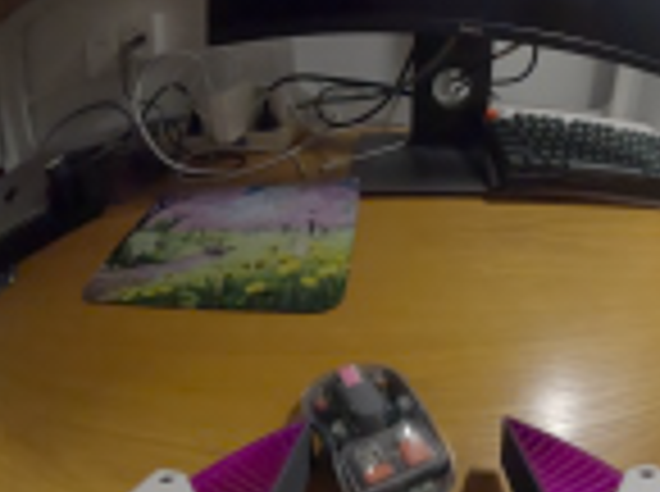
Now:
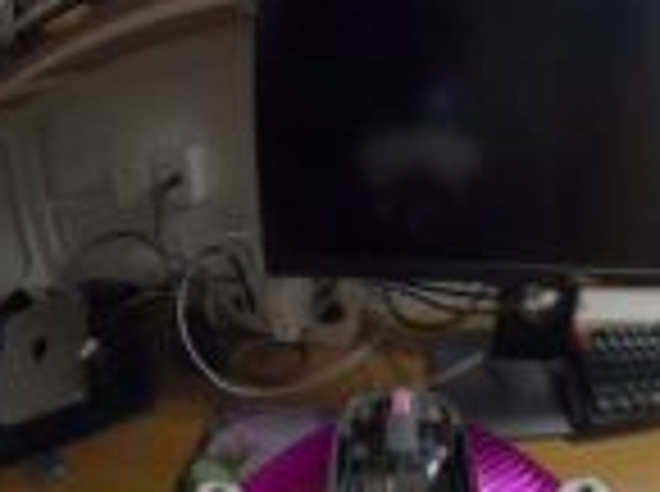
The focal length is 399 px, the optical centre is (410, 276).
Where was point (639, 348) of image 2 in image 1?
[553, 130]
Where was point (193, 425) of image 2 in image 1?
[135, 214]
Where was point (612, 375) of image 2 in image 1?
[524, 142]
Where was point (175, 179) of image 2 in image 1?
[140, 39]
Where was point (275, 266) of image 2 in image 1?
[214, 39]
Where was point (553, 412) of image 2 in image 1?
[470, 179]
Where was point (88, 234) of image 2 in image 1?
[60, 114]
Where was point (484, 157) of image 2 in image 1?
out of view
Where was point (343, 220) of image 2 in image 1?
out of view
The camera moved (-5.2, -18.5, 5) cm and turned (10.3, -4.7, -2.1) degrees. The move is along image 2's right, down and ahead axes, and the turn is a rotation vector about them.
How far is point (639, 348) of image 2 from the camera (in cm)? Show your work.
Same point in image 1: (553, 130)
Lens distortion: too large to triangulate
Depth by eye: about 42.7 cm
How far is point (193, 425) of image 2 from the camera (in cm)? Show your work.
Same point in image 1: (135, 214)
Lens distortion: too large to triangulate
Depth by eye: about 38.8 cm
